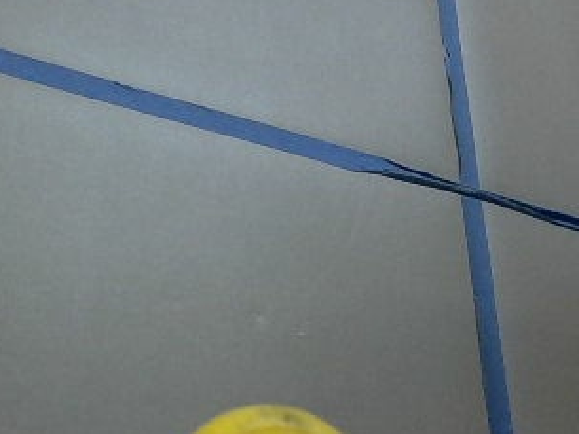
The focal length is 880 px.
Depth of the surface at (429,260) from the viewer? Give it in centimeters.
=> 34.3 cm
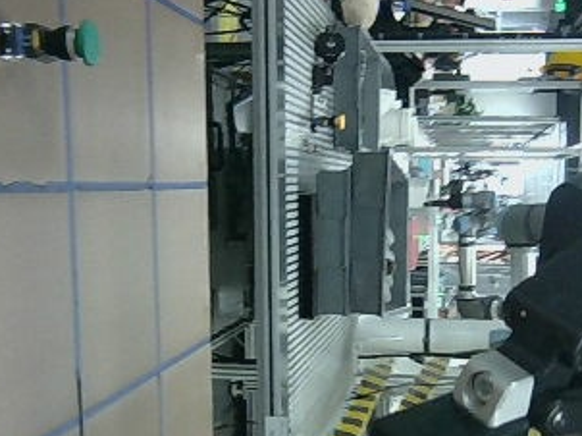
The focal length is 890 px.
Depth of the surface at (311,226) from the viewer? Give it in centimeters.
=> 218.7 cm
